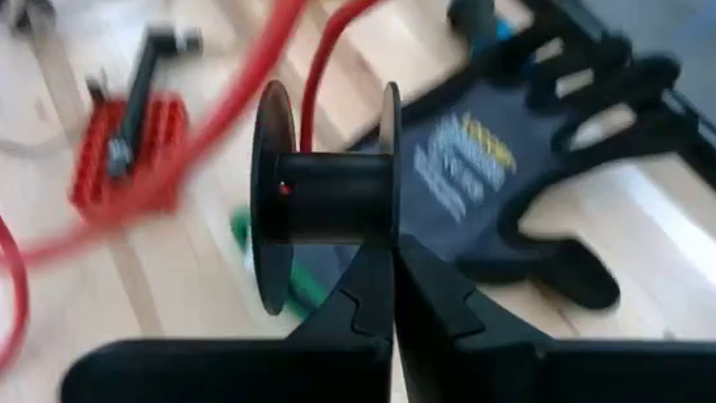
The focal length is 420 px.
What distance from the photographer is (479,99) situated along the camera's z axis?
8.79 inches

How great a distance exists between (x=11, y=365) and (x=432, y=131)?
0.216 meters

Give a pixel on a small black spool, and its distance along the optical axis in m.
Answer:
(324, 196), 0.116 m

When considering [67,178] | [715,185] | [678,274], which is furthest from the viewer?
[715,185]

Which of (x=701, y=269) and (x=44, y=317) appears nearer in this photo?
(x=44, y=317)

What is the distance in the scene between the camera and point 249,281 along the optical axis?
0.200m

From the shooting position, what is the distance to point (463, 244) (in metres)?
0.206

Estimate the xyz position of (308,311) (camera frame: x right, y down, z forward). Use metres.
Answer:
(-0.022, 0.049, 0.192)

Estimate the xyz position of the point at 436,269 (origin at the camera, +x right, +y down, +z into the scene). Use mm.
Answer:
(15, 13, 84)

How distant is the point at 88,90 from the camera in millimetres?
232

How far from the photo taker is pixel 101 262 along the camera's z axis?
19.4 cm

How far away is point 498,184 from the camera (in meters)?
0.215

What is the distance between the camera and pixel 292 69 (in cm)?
26.0

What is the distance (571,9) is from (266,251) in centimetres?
29.3

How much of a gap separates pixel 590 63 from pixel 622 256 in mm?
106

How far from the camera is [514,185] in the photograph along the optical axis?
0.214 metres

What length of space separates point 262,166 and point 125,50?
0.654 feet

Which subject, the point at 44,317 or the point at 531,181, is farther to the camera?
the point at 531,181
